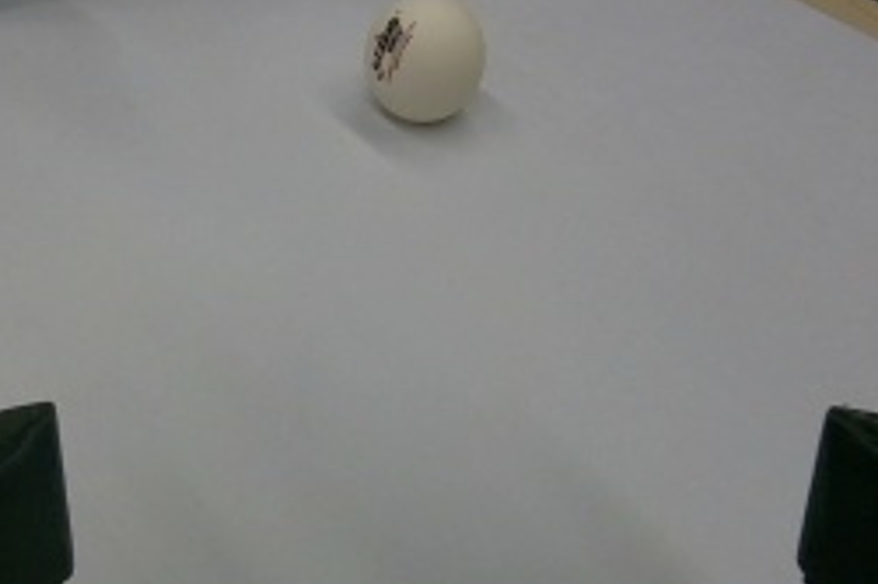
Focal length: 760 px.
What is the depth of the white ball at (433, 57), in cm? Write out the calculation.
Actual size: about 3.8 cm
Edge pixels: (365, 57), (484, 57)
Size in pixels = 484 - 365 = 119 px
Depth = focal length * actual size / size in pixels = 760 * 3.8 / 119 = 24.3 cm
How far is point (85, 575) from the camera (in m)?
0.156
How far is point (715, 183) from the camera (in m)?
0.260
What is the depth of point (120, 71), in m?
0.260
